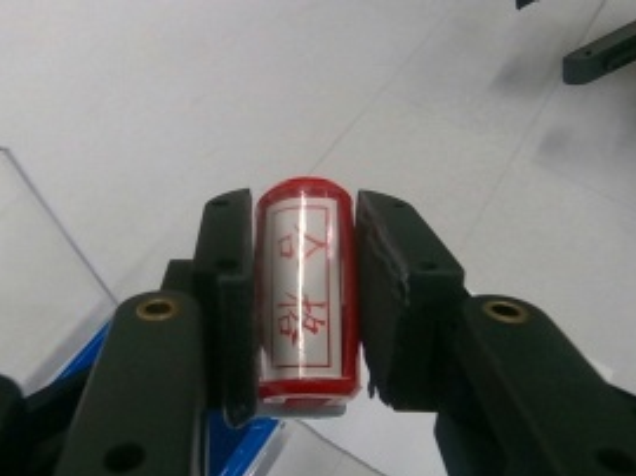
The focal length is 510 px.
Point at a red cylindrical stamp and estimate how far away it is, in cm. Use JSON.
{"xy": [305, 241], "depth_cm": 10.6}
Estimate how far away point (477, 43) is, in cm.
36.3
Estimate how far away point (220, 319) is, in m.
0.086
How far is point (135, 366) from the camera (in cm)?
6.7
